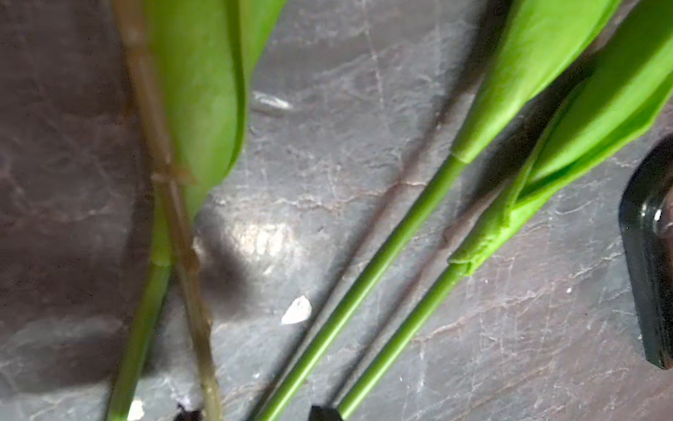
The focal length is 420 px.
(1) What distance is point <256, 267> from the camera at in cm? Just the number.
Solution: 10
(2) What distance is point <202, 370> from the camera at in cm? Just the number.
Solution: 10
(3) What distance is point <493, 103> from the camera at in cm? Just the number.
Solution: 10
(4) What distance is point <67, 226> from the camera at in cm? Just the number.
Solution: 7
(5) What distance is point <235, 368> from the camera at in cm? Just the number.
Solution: 11
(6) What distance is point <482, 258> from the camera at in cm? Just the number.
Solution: 13
